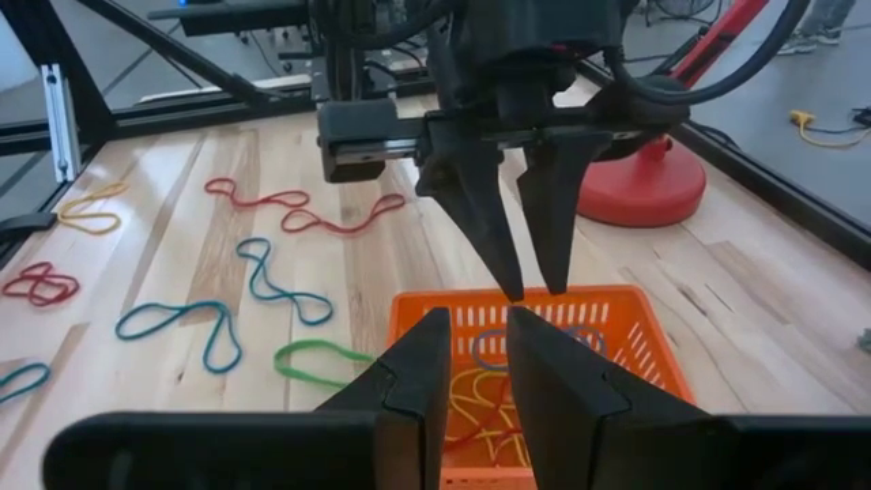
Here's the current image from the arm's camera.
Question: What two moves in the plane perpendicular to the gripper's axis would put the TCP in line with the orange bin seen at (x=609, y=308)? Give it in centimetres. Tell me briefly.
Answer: It's 9.6 centimeters to the right and 7.6 centimeters down.

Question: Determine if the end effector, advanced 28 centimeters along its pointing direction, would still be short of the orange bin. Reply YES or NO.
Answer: NO

